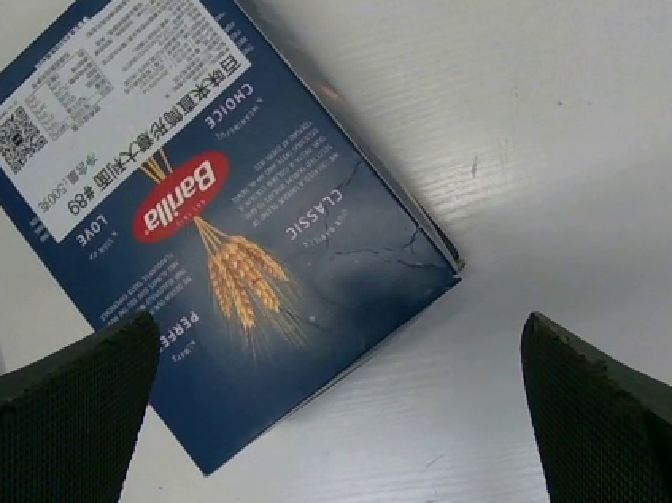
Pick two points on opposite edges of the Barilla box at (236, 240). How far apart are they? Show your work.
Physical size ≈ 19.2 cm
Edge pixels: (64, 13), (339, 375)
Size in pixels = √((339 - 64)² + (375 - 13)²) = 455 px
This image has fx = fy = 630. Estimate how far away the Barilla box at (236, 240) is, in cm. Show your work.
Depth = focal length × physical size / size in pixels = 630 × 19.2 / 455 = 26.6 cm
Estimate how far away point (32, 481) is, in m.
0.09
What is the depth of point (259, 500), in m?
0.34
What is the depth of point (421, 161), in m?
0.31
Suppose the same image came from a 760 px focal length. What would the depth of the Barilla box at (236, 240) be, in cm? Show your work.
Depth = focal length × physical size / size in pixels = 760 × 19.2 / 455 = 32.1 cm
